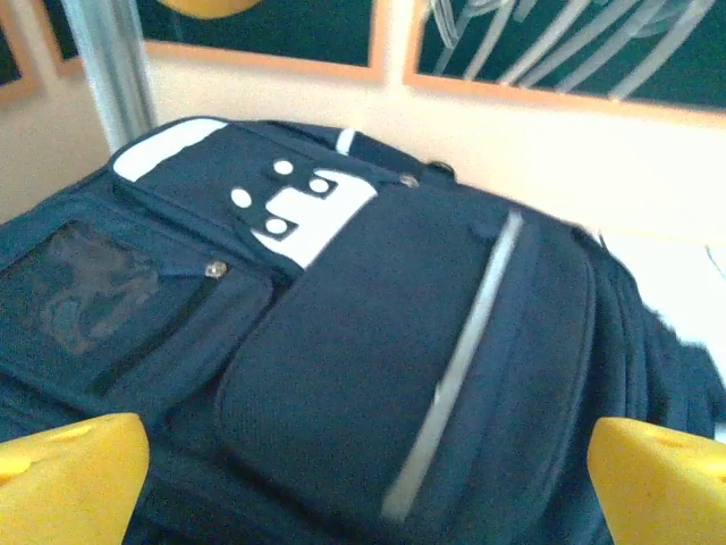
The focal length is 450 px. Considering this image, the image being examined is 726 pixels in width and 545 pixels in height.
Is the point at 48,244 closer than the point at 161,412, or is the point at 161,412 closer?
the point at 161,412

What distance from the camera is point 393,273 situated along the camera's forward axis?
27.6 centimetres

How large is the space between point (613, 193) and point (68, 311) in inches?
18.27

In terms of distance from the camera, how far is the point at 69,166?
1.280 feet

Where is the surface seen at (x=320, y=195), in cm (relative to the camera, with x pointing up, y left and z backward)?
(6.0, 3.1, -34.0)

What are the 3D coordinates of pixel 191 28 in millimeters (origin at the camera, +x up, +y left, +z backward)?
(222, 154, -402)

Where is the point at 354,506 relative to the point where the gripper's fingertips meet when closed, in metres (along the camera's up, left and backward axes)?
(-0.058, 0.004, -0.084)

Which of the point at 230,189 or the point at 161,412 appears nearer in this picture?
the point at 161,412

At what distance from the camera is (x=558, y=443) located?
194mm

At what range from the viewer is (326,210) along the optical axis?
32.7 cm

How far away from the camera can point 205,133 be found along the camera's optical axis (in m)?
0.371

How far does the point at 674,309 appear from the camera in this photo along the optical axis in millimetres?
357

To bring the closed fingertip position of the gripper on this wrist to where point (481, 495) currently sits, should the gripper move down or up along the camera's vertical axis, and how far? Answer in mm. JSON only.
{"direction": "down", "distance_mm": 54}

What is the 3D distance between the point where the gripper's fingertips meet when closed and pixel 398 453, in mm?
107

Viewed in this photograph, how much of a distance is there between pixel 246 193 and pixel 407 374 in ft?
0.603

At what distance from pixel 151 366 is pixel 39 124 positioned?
0.256 meters

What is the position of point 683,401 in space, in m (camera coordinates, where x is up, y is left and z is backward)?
(-0.066, -0.169, -0.233)

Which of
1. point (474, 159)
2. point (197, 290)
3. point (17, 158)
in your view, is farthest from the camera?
point (474, 159)

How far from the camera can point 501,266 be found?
276 millimetres

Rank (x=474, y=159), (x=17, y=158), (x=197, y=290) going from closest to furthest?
(x=197, y=290), (x=17, y=158), (x=474, y=159)

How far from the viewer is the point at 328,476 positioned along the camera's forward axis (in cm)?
18.6

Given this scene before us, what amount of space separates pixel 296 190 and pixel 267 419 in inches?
7.51

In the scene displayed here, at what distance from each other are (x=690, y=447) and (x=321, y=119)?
414mm

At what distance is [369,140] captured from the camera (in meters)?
0.429

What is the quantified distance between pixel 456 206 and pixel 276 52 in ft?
0.732

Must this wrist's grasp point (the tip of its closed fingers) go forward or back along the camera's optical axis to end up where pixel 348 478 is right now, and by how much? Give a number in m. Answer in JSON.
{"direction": "forward", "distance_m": 0.091}

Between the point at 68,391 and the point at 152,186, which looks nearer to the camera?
the point at 68,391
